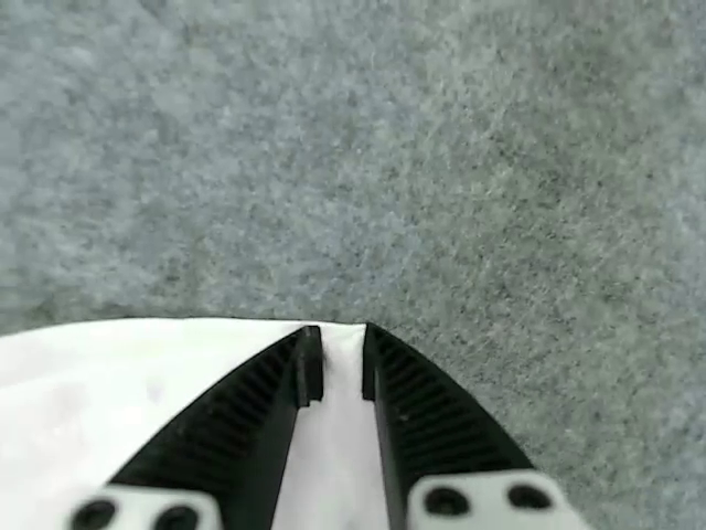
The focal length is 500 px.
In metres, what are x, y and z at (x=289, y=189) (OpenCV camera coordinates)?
(-0.012, -0.016, 0.118)

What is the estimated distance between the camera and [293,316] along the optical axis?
12.1 cm

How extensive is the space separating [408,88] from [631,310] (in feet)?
0.282

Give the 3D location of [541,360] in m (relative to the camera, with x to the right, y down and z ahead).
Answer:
(0.054, 0.027, 0.135)

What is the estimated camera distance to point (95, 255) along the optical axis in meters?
0.111

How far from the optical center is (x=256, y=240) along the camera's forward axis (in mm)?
117

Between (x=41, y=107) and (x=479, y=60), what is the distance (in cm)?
9.5

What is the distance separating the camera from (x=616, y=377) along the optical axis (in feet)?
0.460

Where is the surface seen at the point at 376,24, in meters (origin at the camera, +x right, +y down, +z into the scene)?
(0.008, -0.052, 0.112)

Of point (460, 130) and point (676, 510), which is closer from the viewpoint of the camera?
point (460, 130)

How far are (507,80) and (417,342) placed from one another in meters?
0.066

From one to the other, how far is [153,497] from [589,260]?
0.117 m

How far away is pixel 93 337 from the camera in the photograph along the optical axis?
0.112m

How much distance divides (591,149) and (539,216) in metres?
0.020

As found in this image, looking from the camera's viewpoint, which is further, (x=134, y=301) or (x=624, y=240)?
(x=624, y=240)

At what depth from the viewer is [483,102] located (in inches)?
4.69

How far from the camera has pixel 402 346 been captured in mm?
116

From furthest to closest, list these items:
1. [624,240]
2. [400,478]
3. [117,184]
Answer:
[624,240]
[117,184]
[400,478]

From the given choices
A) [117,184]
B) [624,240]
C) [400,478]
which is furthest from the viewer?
[624,240]

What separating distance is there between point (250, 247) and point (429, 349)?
5.2cm

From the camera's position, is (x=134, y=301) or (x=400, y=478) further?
(x=134, y=301)

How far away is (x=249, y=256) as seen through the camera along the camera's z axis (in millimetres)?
117

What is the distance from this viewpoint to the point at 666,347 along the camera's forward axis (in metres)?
0.142
